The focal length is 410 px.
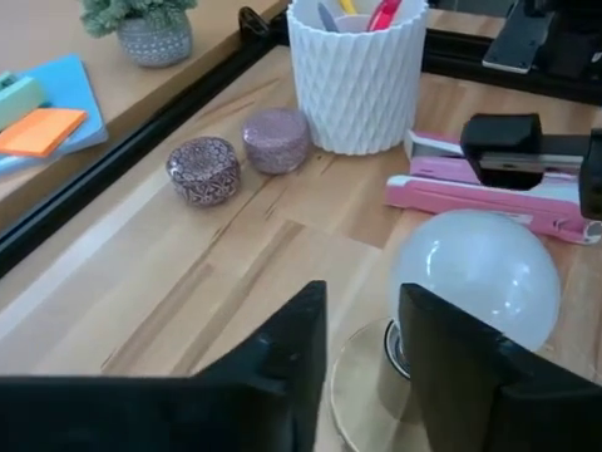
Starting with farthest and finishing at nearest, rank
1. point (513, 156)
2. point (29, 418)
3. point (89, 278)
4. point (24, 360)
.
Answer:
point (89, 278)
point (24, 360)
point (513, 156)
point (29, 418)

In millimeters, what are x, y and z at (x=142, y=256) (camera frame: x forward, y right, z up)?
(343, -133, -26)

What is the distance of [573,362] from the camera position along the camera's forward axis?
0.823 ft

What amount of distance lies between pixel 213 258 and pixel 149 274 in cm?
5.2

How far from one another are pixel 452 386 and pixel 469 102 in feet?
1.454

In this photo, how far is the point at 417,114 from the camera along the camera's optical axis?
17.35 inches

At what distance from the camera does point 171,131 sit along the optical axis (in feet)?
1.502

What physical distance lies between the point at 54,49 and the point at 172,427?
74.3 cm

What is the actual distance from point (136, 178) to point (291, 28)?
8.24 inches

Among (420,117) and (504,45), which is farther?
(504,45)

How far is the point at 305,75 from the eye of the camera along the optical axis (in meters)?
0.356

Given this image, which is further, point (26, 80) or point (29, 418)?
point (26, 80)

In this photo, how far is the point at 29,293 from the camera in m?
0.330

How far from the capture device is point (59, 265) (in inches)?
13.63

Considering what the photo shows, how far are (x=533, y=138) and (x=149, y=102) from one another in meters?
0.449

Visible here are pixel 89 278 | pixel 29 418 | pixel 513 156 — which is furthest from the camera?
pixel 89 278

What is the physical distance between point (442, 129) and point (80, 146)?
1.266 ft

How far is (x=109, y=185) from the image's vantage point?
16.04 inches

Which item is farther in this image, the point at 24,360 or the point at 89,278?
the point at 89,278

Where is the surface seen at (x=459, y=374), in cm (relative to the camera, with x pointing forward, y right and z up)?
(6.7, 2.7, -2.5)

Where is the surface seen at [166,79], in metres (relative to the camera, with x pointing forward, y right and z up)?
(0.528, -0.173, 0.188)

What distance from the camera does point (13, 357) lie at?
0.961 ft

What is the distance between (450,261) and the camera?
133mm
